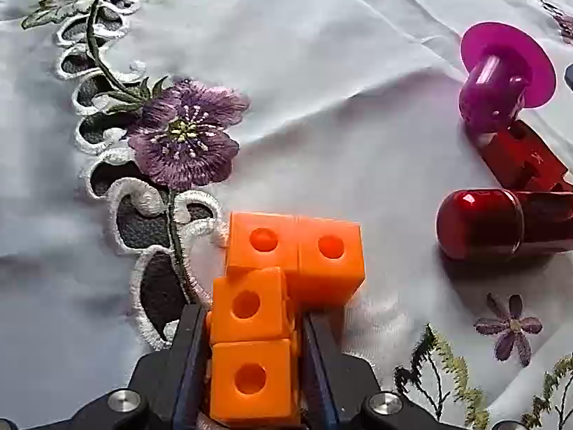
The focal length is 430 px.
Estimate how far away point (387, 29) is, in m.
0.241
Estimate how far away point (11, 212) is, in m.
0.138
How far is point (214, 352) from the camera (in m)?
0.103
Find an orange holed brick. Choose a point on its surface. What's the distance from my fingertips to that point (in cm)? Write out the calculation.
Where the fingertips would meet: pixel (247, 320), depth ~ 13.1 cm
Orange holed brick: pixel (254, 373), depth ~ 10.0 cm
Ahead = object depth - fingertip depth = 10.0 - 13.1 = -3.1 cm
Right of the fingertips ~ 0.2 cm
Down from the fingertips ~ 0.6 cm
Straight-line distance = sqrt(ahead**2 + right**2 + down**2) = sqrt((-3.1)**2 + 0.2**2 + 0.6**2) = 3.2 cm
